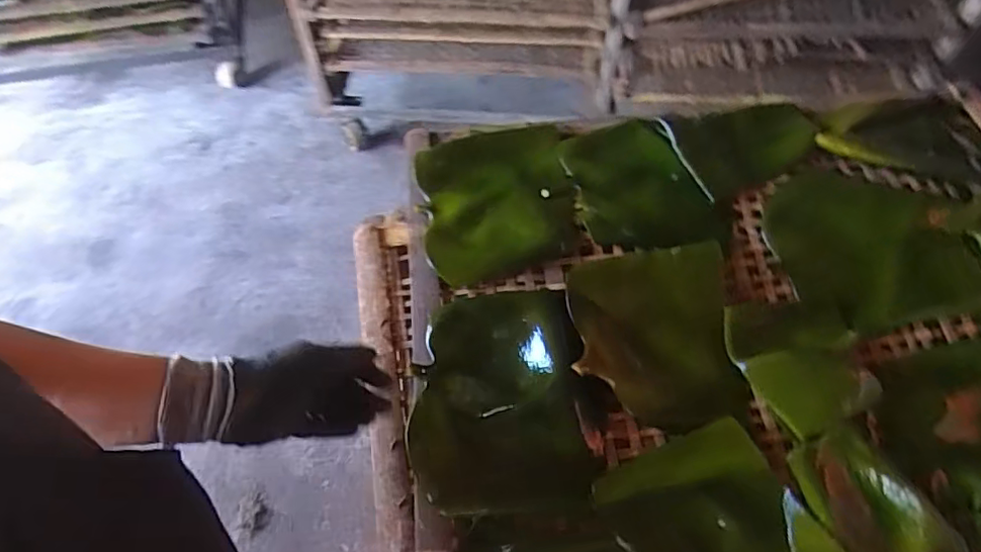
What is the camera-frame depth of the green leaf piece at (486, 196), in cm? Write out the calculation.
Edge pixels: (427, 210), (575, 191)
True span across the line of sight ≈ 17.8 cm
Span in the image = √((575 - 427)² + (210 - 191)²) = 149 px
Focal length ≈ 600 px
Depth = focal length · true span / span in the image = 600 · 17.8 / 149 = 71.7 cm
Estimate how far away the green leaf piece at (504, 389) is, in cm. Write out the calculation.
Edge pixels: (504, 292), (504, 513)
True span across the line of sight ≈ 22.1 cm
Span in the image = 513 - 292 = 221 px
Depth = focal length · true span / span in the image = 600 · 22.1 / 221 = 60.0 cm
